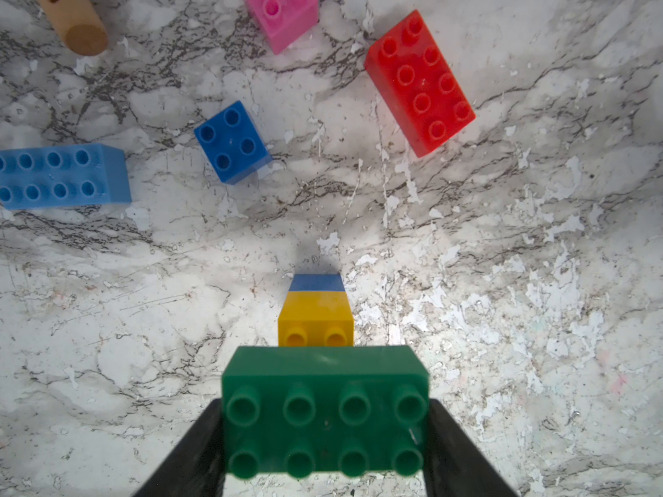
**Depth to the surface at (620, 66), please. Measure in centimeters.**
Its depth is about 18.4 cm.

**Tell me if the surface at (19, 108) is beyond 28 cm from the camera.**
no

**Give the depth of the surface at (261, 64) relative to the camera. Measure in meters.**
Maybe 0.172 m.

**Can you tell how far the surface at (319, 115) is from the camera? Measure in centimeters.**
Roughly 17.8 cm from the viewpoint.

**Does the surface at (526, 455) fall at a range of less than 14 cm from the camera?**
no

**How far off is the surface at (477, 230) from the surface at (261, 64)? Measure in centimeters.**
Somewhere around 17.2 cm.

